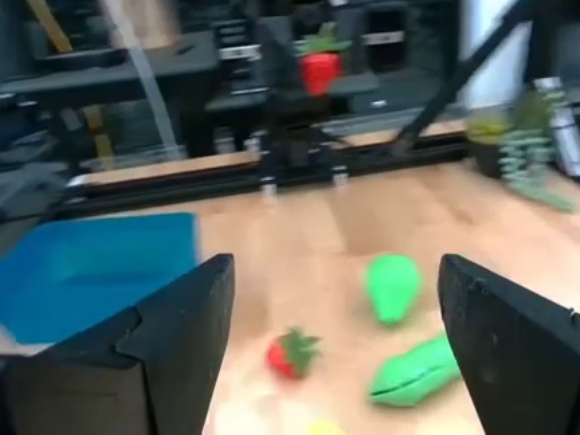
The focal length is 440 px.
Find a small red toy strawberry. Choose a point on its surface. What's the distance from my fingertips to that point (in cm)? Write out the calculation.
Where the fingertips would meet: pixel (339, 273), depth ~ 11.0 cm
Small red toy strawberry: pixel (290, 353), depth ~ 33.4 cm
Ahead = object depth - fingertip depth = 33.4 - 11.0 = 22.4 cm
Right of the fingertips ~ -1.7 cm
Down from the fingertips ~ 10.1 cm
Straight-line distance = sqrt(ahead**2 + right**2 + down**2) = sqrt(22.4**2 + (-1.7)**2 + 10.1**2) = 24.6 cm
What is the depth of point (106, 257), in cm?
49.1
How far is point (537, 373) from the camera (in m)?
0.07
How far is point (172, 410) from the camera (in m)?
0.07
